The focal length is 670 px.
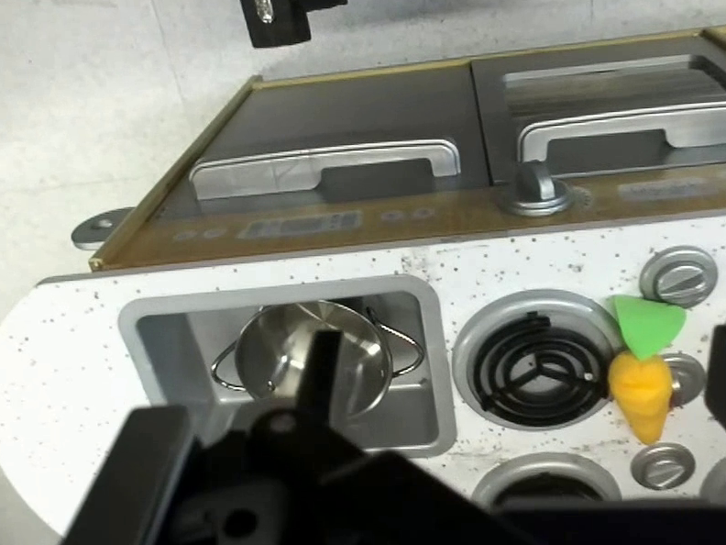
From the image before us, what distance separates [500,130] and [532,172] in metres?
0.167

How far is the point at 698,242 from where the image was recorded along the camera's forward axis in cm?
44.1

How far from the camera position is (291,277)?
1.661 ft

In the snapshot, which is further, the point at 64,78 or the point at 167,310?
the point at 64,78

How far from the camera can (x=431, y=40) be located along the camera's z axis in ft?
3.107

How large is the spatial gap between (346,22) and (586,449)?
2.189 feet

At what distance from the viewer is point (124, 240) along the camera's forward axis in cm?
57.3

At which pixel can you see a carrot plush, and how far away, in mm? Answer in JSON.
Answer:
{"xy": [645, 379], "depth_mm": 490}

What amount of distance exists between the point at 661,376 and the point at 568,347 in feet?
0.236

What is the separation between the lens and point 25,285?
1.245m

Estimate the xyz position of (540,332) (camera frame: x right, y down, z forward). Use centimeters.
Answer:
(13.4, 4.6, 50.0)

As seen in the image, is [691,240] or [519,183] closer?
[691,240]

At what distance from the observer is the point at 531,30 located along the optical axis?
3.022 feet

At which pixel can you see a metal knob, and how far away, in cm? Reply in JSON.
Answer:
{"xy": [689, 379], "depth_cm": 51.2}

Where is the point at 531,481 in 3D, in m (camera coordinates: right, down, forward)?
(0.147, 0.182, 0.577)

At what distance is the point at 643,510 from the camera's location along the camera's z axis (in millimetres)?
90

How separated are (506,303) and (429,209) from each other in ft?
0.319

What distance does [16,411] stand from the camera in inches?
24.31
